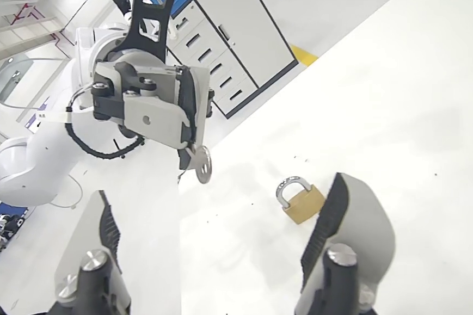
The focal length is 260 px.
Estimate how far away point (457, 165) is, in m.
0.227
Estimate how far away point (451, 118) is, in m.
0.255
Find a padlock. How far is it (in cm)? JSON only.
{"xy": [308, 202], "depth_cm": 29.5}
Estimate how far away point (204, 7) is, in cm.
182.7
